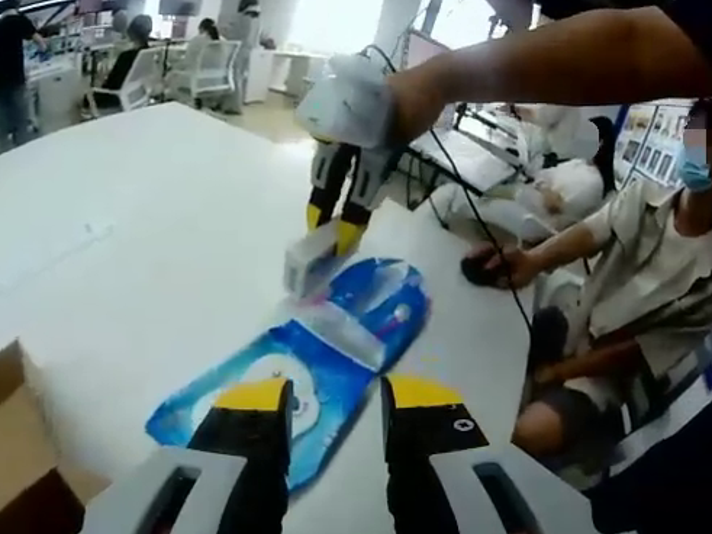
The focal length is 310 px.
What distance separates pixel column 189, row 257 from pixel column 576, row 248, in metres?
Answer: About 0.730 metres.
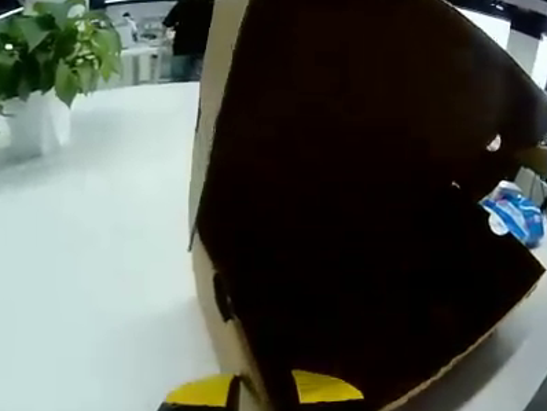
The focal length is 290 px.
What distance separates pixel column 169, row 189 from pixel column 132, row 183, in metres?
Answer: About 0.058 metres.
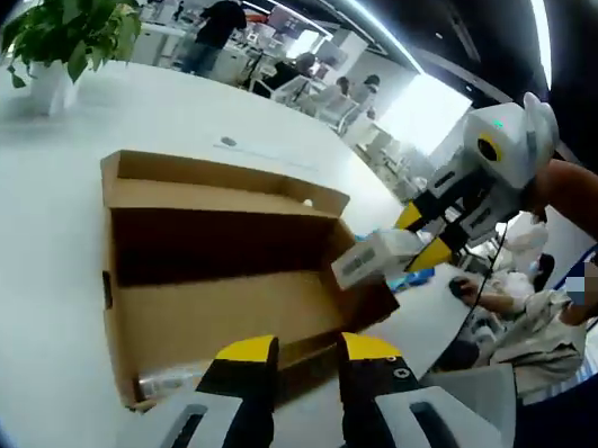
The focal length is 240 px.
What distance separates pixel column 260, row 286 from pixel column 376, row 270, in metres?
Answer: About 0.163 metres.
